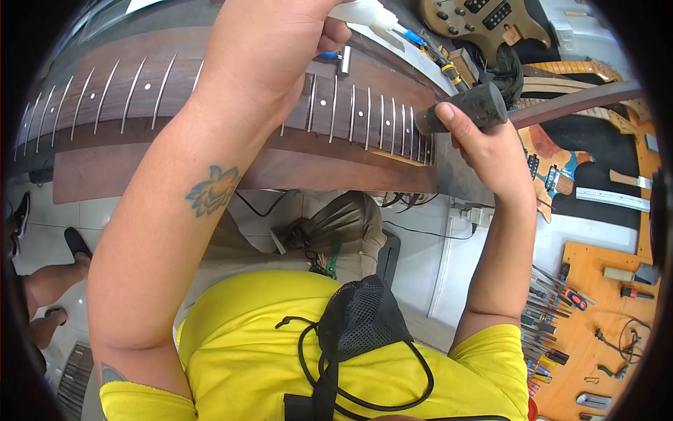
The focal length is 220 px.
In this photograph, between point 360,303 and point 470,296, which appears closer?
point 360,303

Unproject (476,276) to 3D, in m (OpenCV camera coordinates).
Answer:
(0.228, 0.090, 0.292)

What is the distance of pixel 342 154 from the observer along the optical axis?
217 mm

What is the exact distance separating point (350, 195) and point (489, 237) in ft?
1.449

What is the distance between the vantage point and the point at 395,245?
1014 millimetres

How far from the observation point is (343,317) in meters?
0.236

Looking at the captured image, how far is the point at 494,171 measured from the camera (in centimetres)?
16.8

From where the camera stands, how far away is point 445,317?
78.7 centimetres

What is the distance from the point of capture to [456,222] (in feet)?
2.563

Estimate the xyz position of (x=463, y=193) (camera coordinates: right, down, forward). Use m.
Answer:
(0.267, -0.060, 0.398)

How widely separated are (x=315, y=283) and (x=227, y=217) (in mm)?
232

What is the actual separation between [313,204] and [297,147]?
2.839 ft

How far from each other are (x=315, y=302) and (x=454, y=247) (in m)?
0.706

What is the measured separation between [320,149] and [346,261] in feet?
1.160

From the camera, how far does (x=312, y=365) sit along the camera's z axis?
19.6 cm

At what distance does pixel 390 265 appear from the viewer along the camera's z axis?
1013 mm

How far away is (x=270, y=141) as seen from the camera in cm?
17.6

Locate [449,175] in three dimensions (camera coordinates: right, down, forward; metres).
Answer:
(0.213, -0.088, 0.363)

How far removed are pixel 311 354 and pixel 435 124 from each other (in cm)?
29.7
